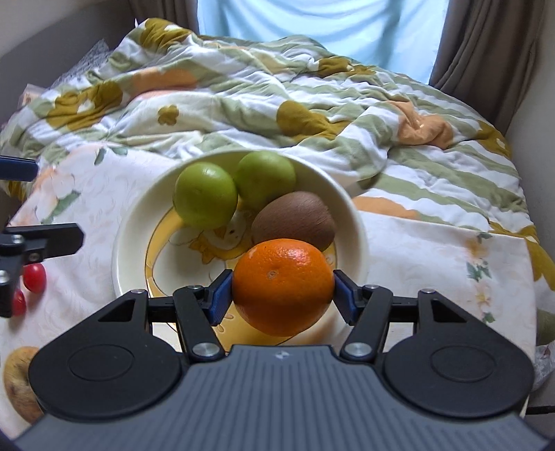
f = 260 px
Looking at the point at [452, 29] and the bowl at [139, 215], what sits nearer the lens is the bowl at [139, 215].
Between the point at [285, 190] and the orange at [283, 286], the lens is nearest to the orange at [283, 286].
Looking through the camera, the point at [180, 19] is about 39.8 inches away.
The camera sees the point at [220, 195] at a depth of 7.3 inches.
